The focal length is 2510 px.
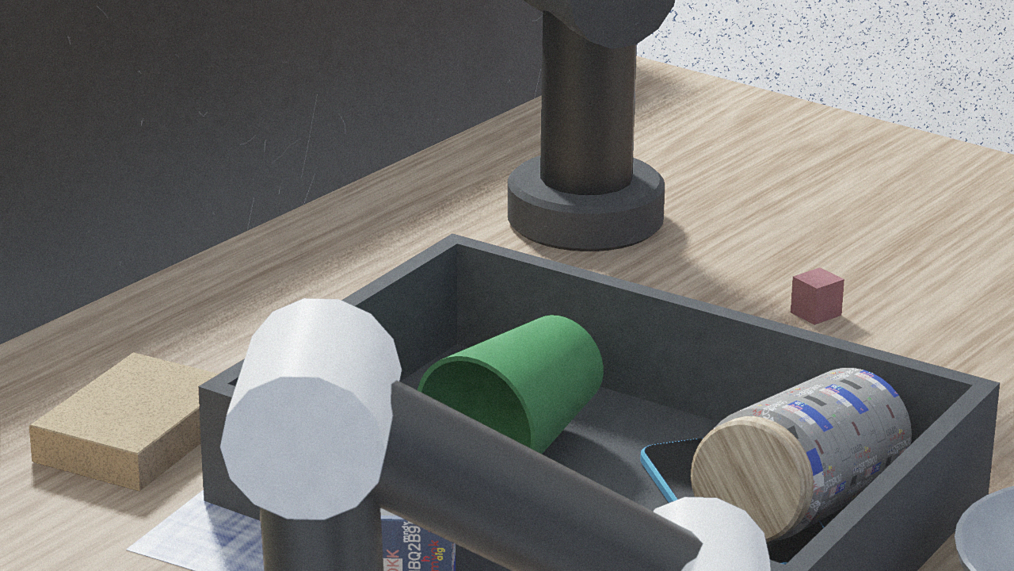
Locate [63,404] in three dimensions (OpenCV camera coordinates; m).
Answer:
(-0.268, 0.072, 1.517)

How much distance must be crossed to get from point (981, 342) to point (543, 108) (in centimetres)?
35.7

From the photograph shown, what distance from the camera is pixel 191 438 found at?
1.514m

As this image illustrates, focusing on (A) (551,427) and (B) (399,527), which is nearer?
(B) (399,527)

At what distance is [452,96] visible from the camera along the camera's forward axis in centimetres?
212.6

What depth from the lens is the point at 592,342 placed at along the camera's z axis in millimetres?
1513

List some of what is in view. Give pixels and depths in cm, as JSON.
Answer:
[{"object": "box", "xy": [124, 423], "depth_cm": 149.6}, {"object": "block", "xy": [817, 296], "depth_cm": 167.6}]

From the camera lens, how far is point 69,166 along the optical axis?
70.10 inches

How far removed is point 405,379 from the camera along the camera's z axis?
159.9cm

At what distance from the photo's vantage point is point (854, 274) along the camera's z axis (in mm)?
1759

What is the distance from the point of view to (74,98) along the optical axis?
5.795ft

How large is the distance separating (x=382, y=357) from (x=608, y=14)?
87.8cm

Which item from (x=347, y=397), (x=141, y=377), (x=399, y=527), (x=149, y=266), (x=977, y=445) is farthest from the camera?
(x=149, y=266)

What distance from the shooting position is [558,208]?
1778mm

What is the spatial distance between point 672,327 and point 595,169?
0.267 m

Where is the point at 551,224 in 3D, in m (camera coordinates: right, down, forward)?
(0.032, -0.043, 1.784)

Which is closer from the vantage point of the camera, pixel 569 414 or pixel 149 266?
pixel 569 414

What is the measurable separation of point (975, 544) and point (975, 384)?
109 mm
